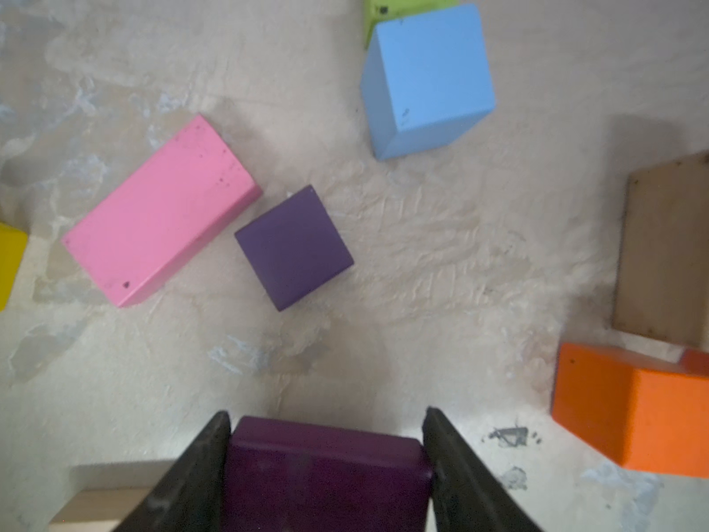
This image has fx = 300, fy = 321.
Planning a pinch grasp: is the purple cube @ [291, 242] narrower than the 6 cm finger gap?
Yes
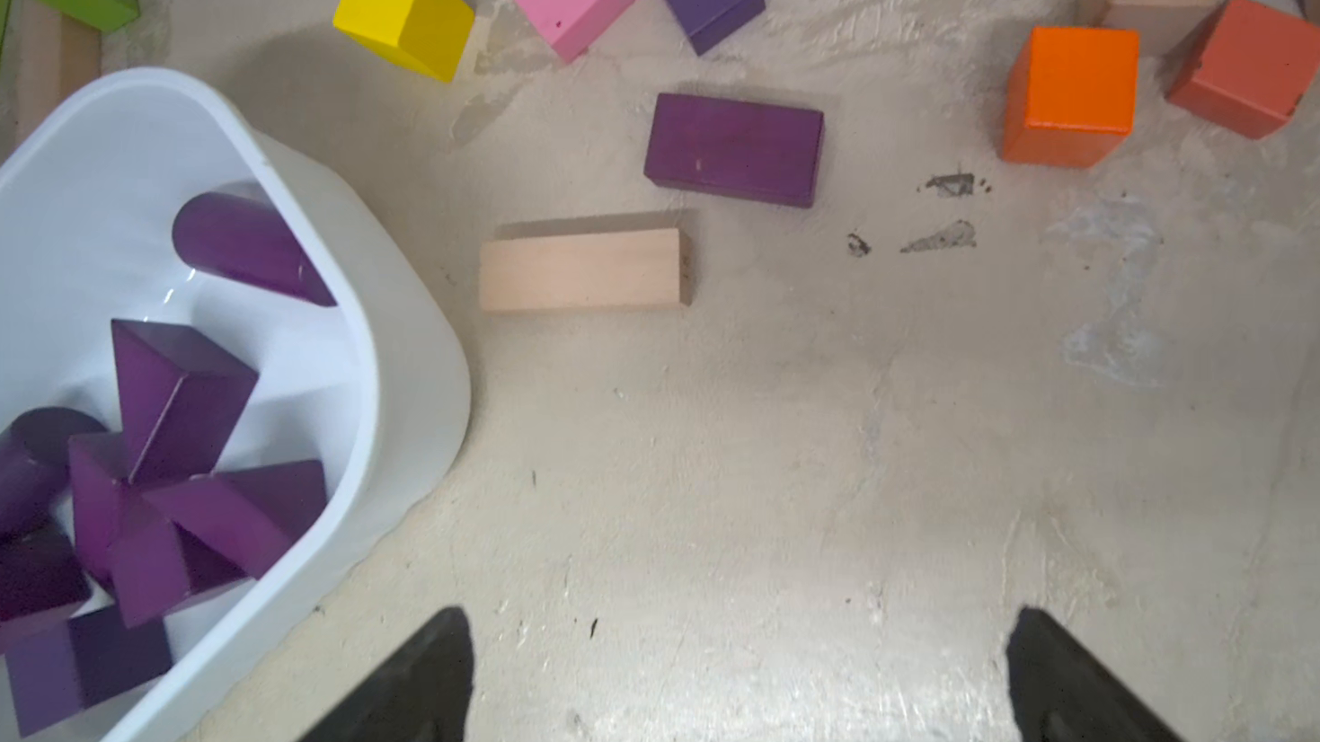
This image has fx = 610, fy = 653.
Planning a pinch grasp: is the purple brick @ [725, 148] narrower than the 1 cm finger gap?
No
